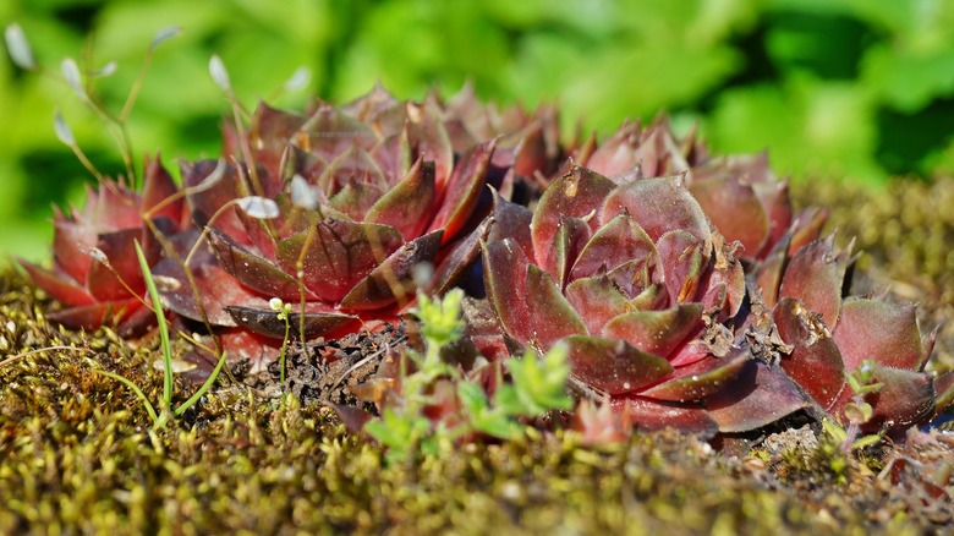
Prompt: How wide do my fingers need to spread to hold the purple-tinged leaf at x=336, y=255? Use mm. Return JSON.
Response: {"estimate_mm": 15}

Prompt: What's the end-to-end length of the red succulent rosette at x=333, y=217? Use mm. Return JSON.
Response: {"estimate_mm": 66}

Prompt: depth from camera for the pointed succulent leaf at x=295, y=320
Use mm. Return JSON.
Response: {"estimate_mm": 248}

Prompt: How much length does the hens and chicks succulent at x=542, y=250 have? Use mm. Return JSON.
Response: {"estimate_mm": 164}

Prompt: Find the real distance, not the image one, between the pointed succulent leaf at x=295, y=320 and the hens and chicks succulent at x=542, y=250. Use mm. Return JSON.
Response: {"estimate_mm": 48}

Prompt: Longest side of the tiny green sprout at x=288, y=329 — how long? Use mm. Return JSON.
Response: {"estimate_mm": 15}

